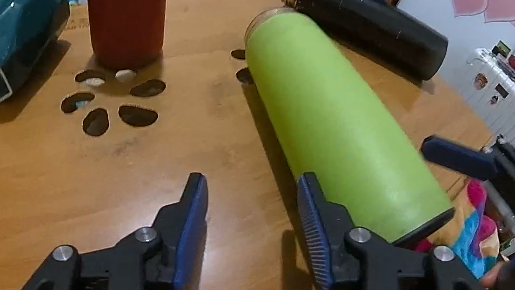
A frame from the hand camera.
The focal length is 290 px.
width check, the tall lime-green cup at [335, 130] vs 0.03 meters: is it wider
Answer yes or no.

Yes.

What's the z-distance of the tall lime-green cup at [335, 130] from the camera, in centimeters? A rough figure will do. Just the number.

14

